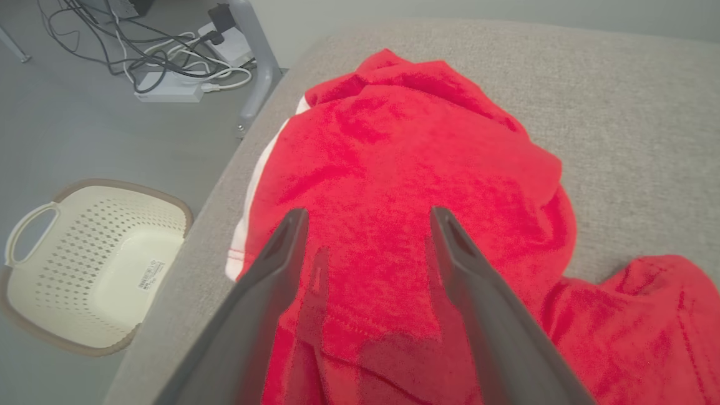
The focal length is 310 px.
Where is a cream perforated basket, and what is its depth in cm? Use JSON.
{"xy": [93, 261], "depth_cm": 57.9}
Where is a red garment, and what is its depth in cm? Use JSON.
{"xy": [413, 168], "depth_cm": 14.0}
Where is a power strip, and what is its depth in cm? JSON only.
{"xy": [170, 73], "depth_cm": 91.0}
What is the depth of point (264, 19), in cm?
60.8
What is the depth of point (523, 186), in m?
0.130
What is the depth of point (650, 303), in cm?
11.8
